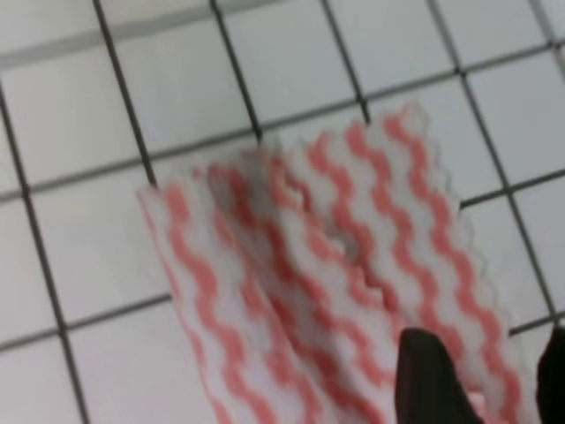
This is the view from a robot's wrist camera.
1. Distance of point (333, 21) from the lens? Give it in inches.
8.1in, roughly.
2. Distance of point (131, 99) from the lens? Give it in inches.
7.7in, roughly.
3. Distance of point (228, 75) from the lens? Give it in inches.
7.9in, roughly.
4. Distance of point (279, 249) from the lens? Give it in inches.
7.9in, roughly.
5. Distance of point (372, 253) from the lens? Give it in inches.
8.1in, roughly.
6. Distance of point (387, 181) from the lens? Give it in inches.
8.3in, roughly.
